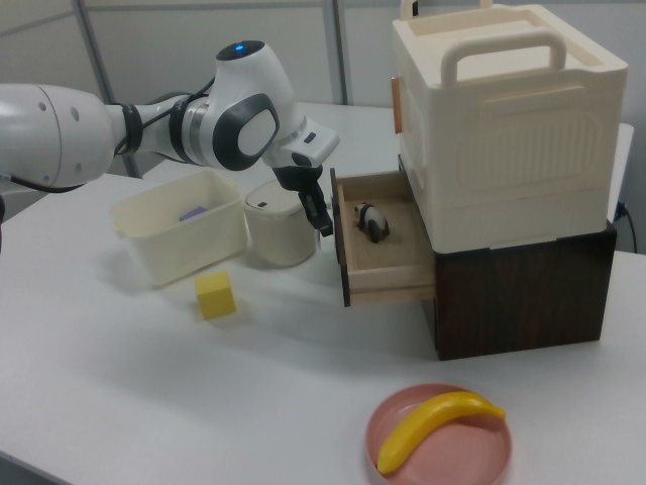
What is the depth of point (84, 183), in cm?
65.7
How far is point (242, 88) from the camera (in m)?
0.802
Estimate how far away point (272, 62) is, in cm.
82.3
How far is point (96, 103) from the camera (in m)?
0.647
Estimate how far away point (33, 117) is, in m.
0.589
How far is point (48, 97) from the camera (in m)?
0.614
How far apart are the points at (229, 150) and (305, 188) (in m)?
0.187
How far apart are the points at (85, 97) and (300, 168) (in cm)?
35.9
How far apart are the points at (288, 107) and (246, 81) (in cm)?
8.0
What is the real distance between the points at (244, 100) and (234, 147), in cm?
6.4
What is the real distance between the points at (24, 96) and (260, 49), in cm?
32.1
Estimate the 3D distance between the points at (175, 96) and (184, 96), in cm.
1.7
